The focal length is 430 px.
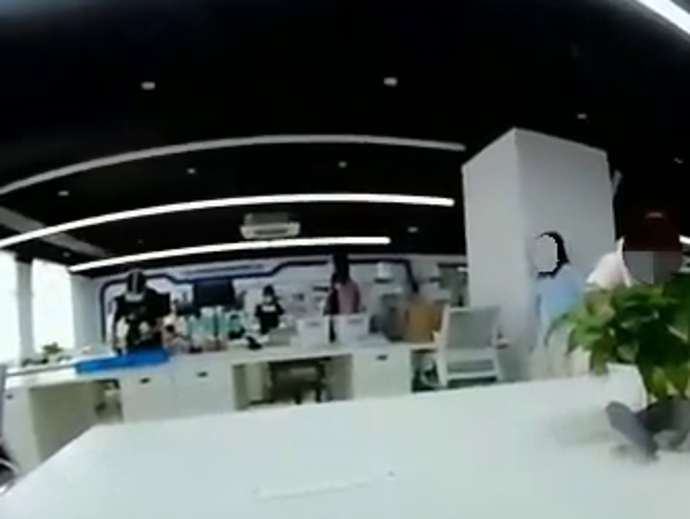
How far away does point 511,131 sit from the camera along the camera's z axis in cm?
319.3

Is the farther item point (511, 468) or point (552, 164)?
point (552, 164)

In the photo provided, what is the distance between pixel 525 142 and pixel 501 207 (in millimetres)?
588

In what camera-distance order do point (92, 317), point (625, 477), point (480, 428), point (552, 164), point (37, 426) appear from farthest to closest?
point (92, 317) → point (552, 164) → point (37, 426) → point (480, 428) → point (625, 477)

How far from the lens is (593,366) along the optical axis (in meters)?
0.732

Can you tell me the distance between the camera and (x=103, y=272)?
504.8 centimetres

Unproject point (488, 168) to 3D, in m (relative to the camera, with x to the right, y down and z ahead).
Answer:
(1.187, -0.826, 3.525)

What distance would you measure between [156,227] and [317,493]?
5.205 metres

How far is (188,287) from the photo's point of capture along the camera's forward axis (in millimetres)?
5099

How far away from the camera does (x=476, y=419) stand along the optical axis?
0.830m

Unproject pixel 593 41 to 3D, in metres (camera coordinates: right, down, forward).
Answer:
(1.323, -1.387, 2.001)

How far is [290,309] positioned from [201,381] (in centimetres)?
261.8

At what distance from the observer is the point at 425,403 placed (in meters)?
1.021

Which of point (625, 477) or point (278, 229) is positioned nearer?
point (625, 477)

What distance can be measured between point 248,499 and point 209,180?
424.6 cm

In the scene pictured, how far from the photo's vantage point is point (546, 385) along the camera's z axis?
3.747 feet

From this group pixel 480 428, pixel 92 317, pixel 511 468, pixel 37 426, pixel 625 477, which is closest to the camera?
pixel 625 477

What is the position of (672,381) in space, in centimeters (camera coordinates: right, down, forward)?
(55.6, 17.3, 55.9)

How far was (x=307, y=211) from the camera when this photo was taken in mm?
5324

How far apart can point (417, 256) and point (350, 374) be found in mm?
2762

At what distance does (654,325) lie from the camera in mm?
591

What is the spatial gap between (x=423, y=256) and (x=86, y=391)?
407.7 cm

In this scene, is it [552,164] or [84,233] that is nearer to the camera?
[552,164]
